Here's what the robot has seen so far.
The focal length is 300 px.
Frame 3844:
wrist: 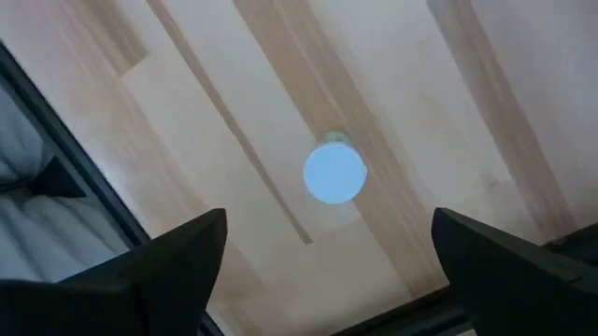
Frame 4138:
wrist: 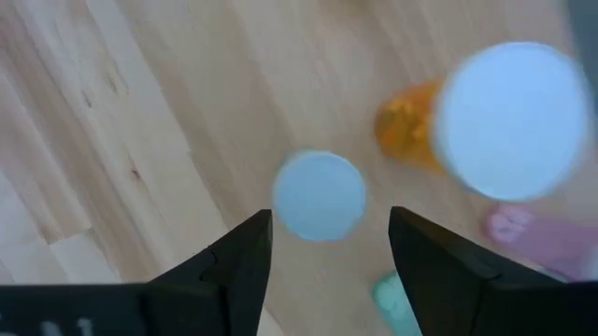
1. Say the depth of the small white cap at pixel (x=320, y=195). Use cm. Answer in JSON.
{"value_cm": 8.5}
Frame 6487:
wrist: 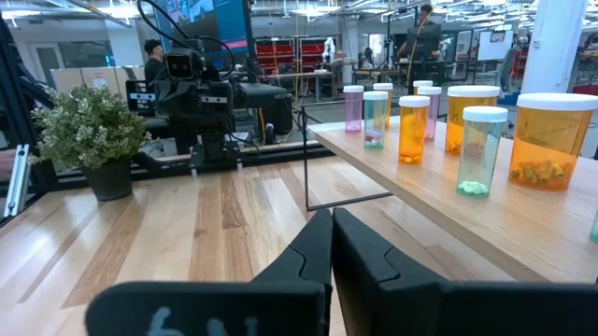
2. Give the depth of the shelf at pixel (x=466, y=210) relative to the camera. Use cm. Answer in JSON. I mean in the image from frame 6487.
{"value_cm": 20.5}
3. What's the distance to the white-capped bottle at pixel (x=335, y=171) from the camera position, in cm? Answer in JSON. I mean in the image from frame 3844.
{"value_cm": 12.8}
